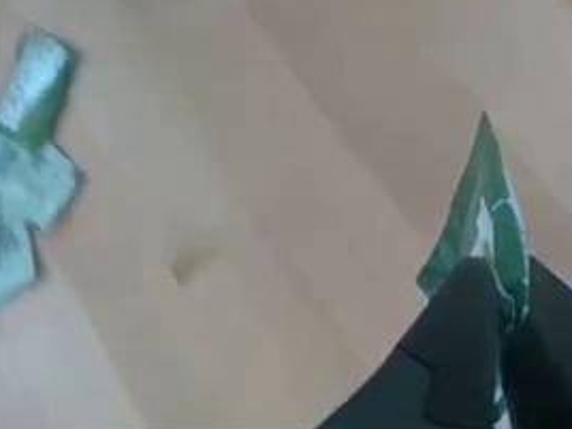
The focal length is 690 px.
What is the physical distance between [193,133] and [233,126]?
0.021 m

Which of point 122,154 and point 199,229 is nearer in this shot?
point 199,229

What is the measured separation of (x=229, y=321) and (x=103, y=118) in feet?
0.374

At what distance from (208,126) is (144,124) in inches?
1.35

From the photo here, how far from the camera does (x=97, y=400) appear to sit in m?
0.319

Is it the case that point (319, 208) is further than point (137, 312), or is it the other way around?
point (137, 312)

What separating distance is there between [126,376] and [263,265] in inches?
3.13

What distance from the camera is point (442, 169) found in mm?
248

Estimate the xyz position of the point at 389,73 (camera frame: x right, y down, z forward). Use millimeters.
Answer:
(40, -54, 262)

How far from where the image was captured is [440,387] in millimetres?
62

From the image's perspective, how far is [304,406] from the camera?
0.270 meters

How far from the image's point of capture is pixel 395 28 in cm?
26.2

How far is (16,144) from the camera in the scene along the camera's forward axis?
0.353 meters

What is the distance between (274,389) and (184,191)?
91mm

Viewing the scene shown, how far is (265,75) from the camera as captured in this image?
0.952ft

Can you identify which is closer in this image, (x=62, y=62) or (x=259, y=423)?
(x=259, y=423)

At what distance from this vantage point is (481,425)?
2.22 inches

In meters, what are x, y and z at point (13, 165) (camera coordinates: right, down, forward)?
(-0.125, -0.024, 0.352)

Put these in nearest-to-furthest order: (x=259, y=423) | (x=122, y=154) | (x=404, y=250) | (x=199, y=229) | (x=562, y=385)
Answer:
(x=562, y=385) < (x=404, y=250) < (x=259, y=423) < (x=199, y=229) < (x=122, y=154)

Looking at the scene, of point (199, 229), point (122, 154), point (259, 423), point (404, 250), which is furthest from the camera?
point (122, 154)

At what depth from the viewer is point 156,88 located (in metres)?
0.319

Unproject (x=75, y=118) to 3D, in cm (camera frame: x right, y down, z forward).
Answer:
(-9.5, -4.5, 34.1)

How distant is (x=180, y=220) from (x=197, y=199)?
1.2cm
